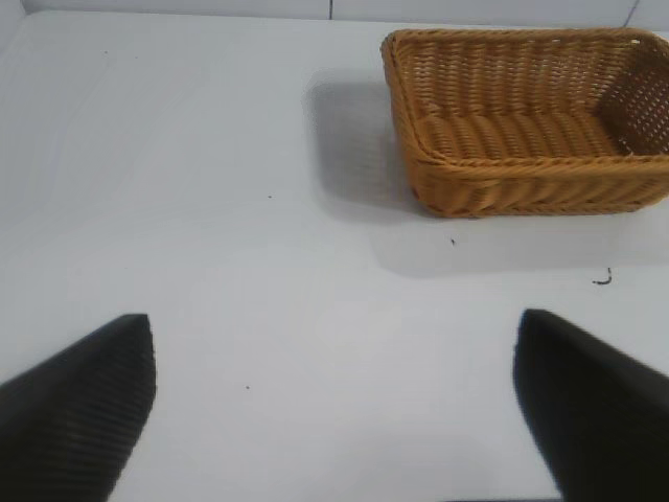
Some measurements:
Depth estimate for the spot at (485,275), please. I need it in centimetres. ~44.0 cm
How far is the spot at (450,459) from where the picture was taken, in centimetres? ~35.1 cm
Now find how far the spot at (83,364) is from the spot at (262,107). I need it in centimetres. ~49.1 cm
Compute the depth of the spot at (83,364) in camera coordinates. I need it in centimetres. ~9.4 cm
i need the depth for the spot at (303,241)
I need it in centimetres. ~45.1 cm
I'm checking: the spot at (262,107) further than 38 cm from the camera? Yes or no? yes
